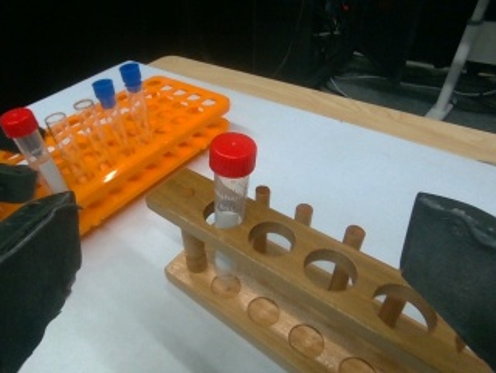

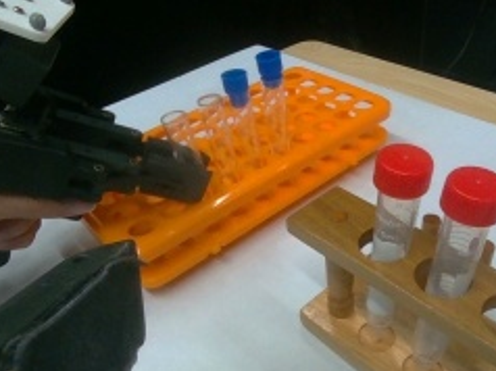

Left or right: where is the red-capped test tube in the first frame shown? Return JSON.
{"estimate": "left"}
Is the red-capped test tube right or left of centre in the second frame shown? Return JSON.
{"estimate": "right"}
